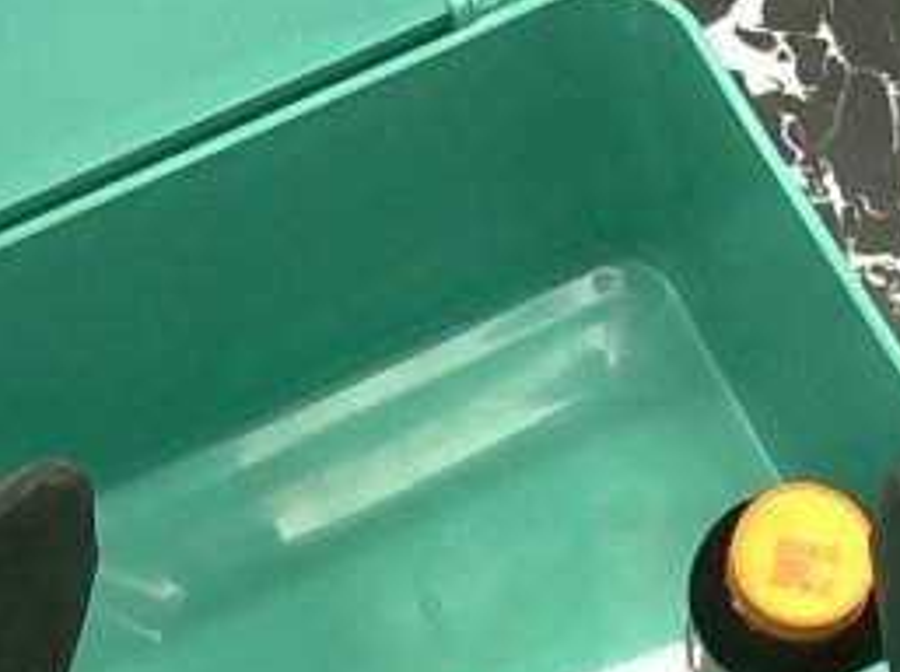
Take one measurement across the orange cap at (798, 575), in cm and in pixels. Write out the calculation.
Real size ≈ 3.0 cm
Endpoints: (798, 484), (798, 638)
Size in pixels = 638 - 484 = 154 px
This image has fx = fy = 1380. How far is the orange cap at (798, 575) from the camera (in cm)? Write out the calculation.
Depth = focal length * real size / size in pixels = 1380 * 3.0 / 154 = 26.9 cm
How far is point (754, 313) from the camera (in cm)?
33.4
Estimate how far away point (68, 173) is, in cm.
29.2
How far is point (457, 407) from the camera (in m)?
0.390
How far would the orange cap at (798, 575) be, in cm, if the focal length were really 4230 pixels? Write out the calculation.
Depth = focal length * real size / size in pixels = 4230 * 3.0 / 154 = 82.4 cm
